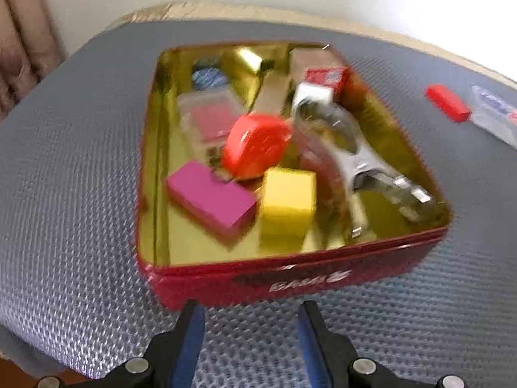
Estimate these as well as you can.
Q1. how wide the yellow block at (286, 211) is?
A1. 3.2 cm

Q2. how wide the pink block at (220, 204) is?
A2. 3.1 cm

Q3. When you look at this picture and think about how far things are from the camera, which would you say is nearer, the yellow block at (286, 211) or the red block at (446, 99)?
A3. the yellow block

